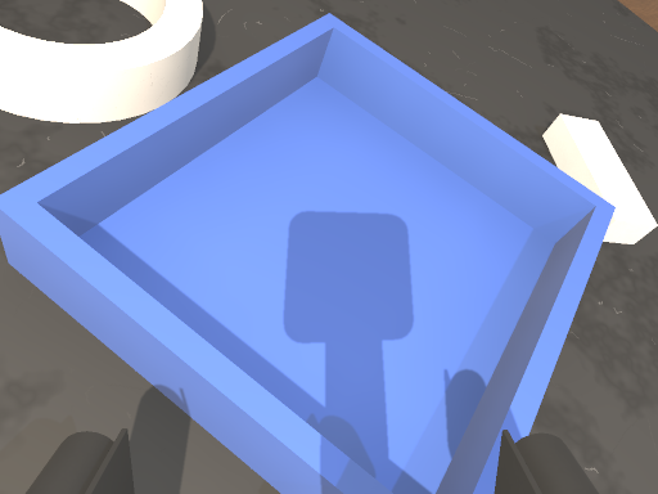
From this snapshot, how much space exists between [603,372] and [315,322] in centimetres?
12.0

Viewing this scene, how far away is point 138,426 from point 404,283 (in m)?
0.105

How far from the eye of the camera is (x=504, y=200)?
24.5cm

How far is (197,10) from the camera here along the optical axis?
22.9 cm

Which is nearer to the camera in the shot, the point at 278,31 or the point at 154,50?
the point at 154,50

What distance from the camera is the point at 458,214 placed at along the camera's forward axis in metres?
0.236

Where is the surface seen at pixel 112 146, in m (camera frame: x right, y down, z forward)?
(-0.067, -0.031, 0.165)

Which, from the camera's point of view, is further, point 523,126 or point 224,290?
point 523,126

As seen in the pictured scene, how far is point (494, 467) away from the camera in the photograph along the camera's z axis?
14.1 centimetres

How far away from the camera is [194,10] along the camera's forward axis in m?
0.228

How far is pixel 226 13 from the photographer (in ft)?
0.905

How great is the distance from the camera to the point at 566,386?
203 millimetres

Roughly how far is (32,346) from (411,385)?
0.384 feet

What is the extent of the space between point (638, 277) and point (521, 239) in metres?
0.064

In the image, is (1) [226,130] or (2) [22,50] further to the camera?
(1) [226,130]

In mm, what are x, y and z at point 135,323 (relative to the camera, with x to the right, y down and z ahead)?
(-49, 19, 136)

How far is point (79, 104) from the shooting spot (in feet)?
0.652
